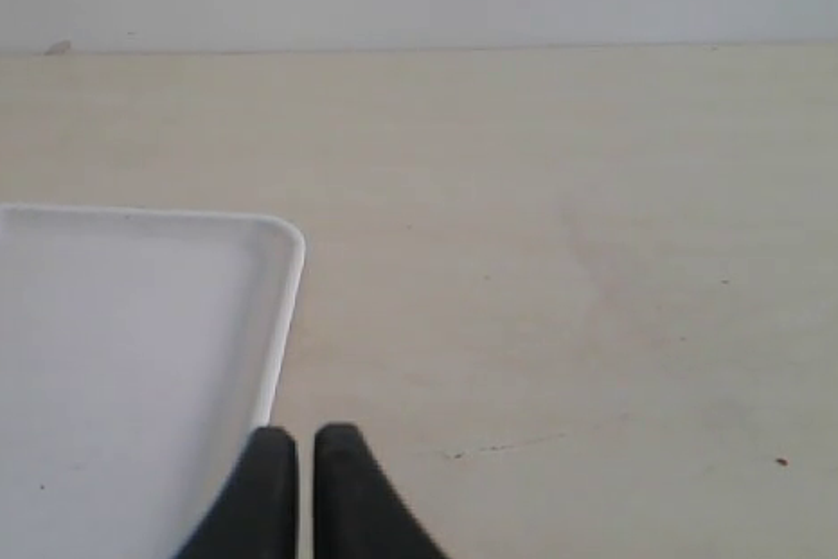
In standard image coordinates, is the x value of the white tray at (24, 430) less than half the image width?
yes
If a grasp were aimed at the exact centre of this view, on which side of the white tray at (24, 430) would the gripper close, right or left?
right
